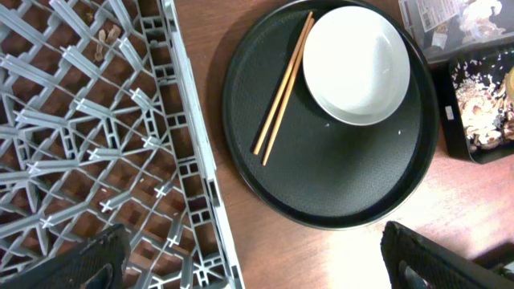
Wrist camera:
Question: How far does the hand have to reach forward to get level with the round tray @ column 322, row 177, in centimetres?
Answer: About 27.1 cm, forward only.

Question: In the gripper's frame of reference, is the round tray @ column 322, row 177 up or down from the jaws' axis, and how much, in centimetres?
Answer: The gripper should go 15.0 cm down.

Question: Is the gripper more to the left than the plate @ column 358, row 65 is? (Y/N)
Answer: Y

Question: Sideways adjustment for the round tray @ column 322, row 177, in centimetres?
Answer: It's 10.0 cm to the right.

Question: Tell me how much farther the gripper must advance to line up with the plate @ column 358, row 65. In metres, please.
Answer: I'd say 0.370 m.

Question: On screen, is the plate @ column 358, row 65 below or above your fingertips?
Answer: The plate @ column 358, row 65 appears above the fingertips in the image.

